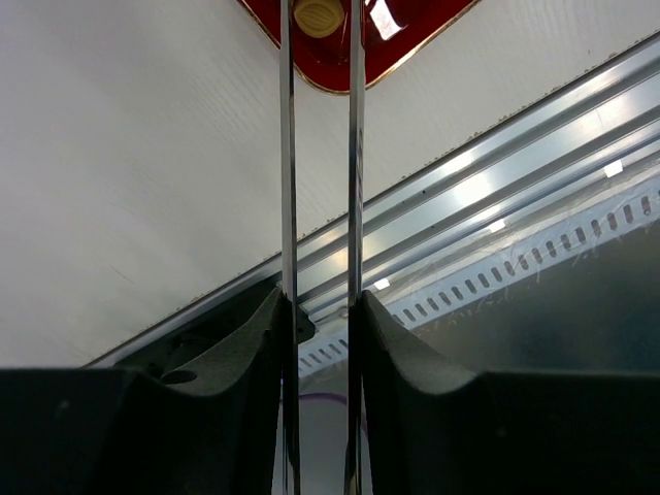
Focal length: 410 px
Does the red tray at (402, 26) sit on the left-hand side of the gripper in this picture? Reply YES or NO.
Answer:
NO
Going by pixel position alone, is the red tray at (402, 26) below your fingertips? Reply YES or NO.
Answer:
NO
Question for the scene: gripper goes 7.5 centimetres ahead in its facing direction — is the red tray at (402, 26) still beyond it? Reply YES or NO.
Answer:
YES
